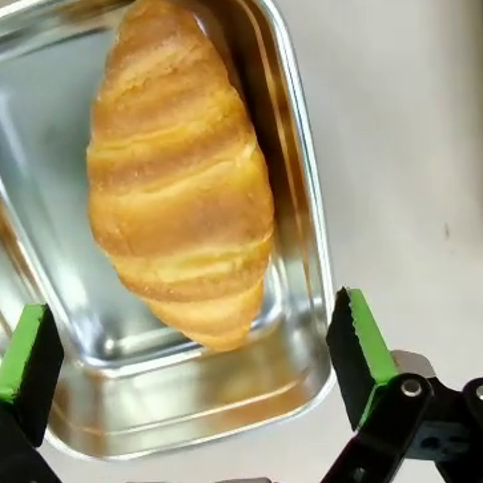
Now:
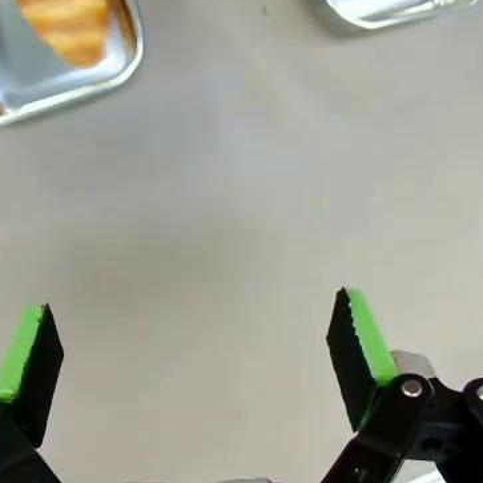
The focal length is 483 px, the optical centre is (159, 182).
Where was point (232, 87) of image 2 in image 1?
[385, 319]
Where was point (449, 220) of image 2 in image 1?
out of view
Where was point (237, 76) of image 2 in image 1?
[394, 307]
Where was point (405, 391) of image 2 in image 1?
on the gripper
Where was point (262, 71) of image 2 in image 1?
[422, 298]
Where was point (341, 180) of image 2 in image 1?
[456, 377]
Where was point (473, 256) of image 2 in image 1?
out of view
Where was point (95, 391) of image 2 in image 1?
out of view
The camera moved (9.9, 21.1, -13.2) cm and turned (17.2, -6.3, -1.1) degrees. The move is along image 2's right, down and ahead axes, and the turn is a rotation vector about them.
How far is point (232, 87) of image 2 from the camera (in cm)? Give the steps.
Same point in image 1: (385, 319)
Lens distortion: too large to triangulate
Depth by eye ≈ 32.6 cm
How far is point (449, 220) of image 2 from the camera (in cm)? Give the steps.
Same point in image 1: out of view, so can't triangulate
Depth by eye ≈ 32.4 cm
